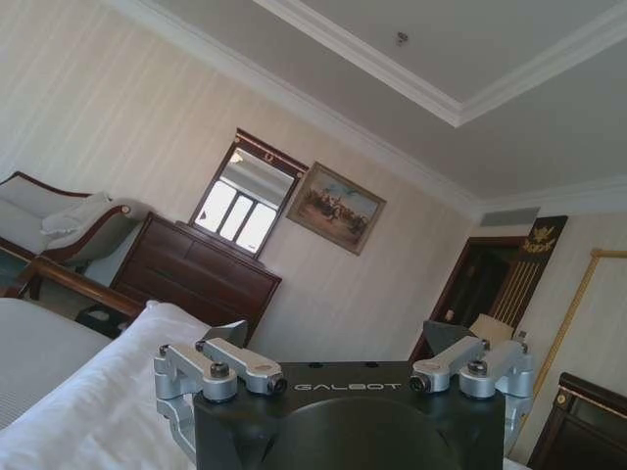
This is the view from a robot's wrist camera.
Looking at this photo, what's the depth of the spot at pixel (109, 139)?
about 3.37 m
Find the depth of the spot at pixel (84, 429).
about 0.64 m
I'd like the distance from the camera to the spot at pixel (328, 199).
about 3.72 m
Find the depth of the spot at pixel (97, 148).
about 3.35 m
